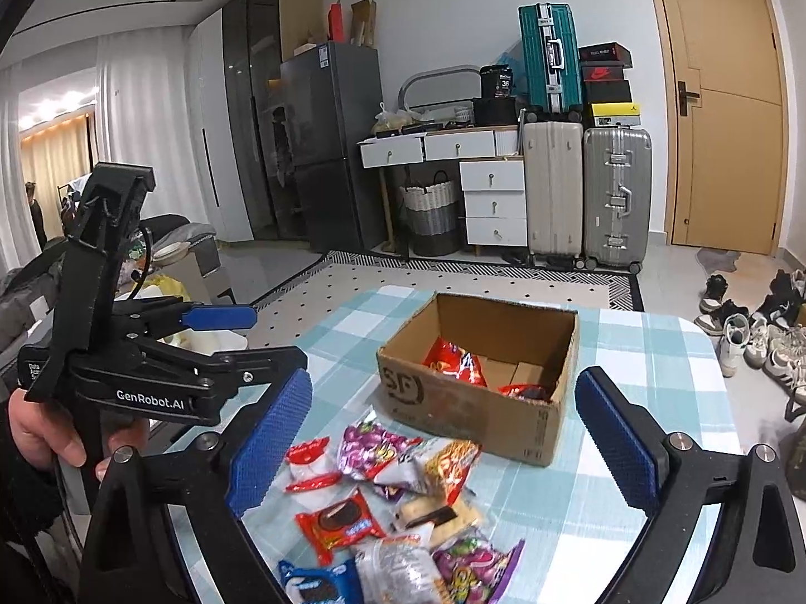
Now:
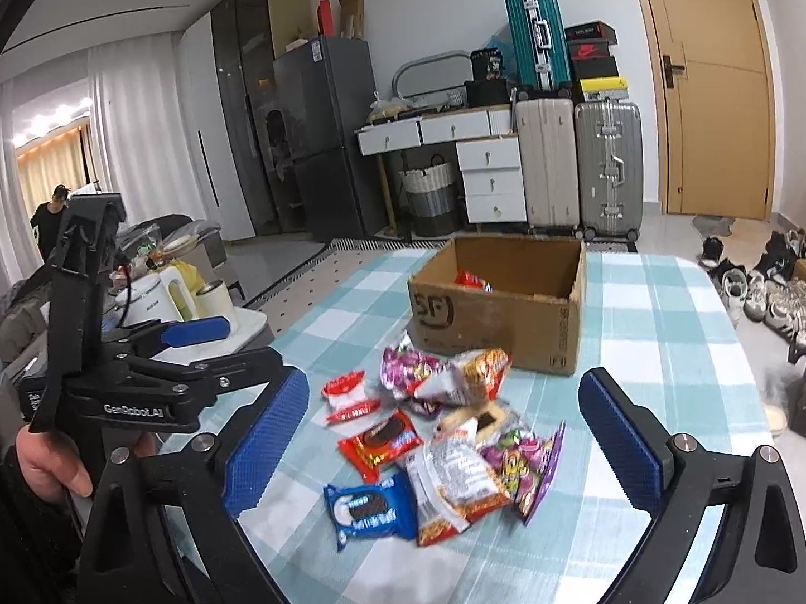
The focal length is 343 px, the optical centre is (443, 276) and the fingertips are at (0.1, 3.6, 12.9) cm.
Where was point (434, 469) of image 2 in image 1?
[381, 574]
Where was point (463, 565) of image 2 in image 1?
out of view
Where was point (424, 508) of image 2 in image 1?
out of view
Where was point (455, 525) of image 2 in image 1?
out of view
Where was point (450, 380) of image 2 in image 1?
[412, 472]
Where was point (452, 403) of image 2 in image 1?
[414, 491]
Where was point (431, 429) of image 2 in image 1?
[391, 513]
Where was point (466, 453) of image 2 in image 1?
[415, 561]
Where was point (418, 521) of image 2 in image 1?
out of view
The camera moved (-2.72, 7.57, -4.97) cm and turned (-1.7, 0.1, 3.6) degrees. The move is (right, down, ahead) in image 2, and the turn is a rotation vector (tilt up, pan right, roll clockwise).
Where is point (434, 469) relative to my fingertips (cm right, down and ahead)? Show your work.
Match in image 1: (381, 574)
Lens distortion: too large to triangulate
Depth ≈ 24.7 cm
Right of the camera ≈ -0.7 cm
Down from the camera ≈ 15.7 cm
Offset = (right, down, depth) − fingertips = (-0.7, 15.7, 24.7) − (0.1, 3.6, 12.9) = (-0.8, 12.1, 11.8) cm
Is that point where the fingertips would close? no
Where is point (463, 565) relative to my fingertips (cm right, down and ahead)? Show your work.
Match in image 1: out of view, so can't triangulate
Depth ≈ 20.4 cm
Right of the camera ≈ 1.6 cm
Down from the camera ≈ 23.5 cm
Offset = (right, down, depth) − fingertips = (1.6, 23.5, 20.4) − (0.1, 3.6, 12.9) = (1.5, 19.9, 7.5) cm
Is that point where the fingertips would close? no
